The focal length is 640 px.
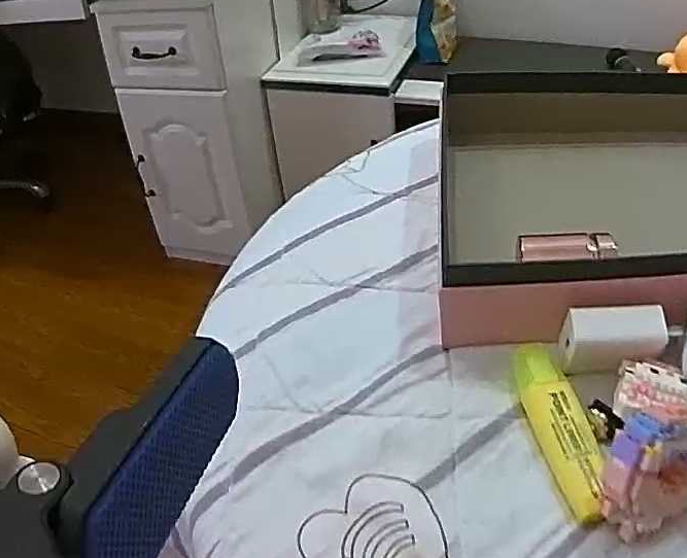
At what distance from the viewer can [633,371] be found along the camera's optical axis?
275 millimetres

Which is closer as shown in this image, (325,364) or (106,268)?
(325,364)

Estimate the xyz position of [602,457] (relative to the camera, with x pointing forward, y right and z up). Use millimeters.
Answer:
(264, 112, -85)

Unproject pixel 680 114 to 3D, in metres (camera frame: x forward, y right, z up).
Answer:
(0.462, 0.279, 0.132)

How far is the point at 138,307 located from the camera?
57.50 inches

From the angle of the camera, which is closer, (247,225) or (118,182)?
(247,225)

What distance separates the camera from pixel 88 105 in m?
2.076

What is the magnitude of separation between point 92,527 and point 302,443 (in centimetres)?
23.6

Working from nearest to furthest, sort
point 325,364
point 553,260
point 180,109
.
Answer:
point 553,260 → point 325,364 → point 180,109

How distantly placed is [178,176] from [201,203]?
0.263 ft

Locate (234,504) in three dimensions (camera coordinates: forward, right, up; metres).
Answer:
(0.284, -0.055, -0.106)

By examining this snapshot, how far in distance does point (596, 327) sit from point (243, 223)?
119.9 cm

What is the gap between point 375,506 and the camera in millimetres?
274

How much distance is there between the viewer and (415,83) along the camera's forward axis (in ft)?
4.221

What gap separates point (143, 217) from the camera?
5.667 feet

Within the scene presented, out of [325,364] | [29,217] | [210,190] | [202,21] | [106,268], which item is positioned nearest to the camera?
[325,364]

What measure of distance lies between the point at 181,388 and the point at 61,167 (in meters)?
2.140

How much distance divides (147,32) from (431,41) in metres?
0.624

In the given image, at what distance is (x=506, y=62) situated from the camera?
1330 millimetres

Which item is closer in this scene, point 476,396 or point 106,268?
point 476,396

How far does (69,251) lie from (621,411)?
164.0cm

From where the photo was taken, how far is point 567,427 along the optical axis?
0.912ft

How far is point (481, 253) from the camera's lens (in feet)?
1.288
